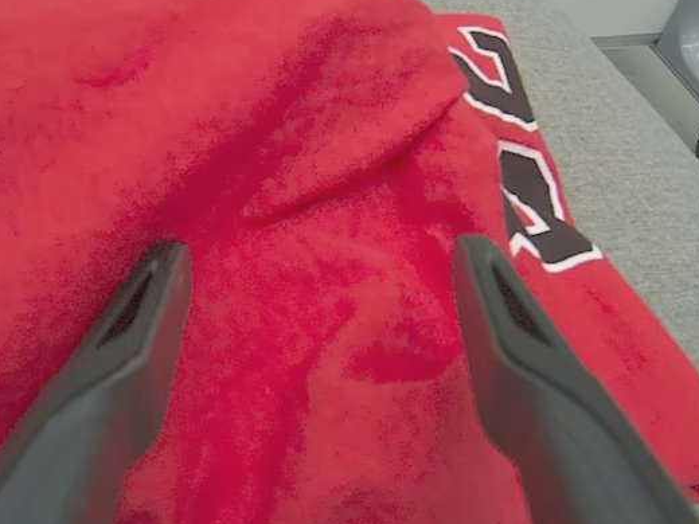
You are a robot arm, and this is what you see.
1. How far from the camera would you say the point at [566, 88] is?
About 10.8 in from the camera.
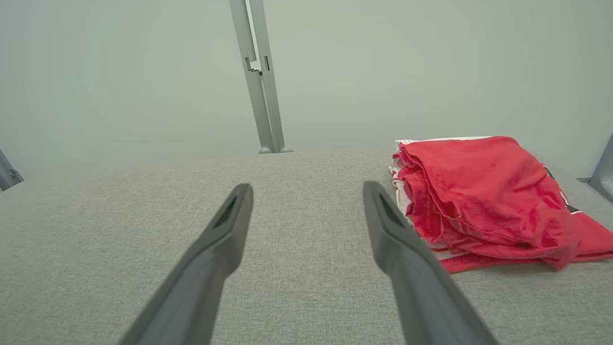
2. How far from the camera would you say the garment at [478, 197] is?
About 10.0 in from the camera.
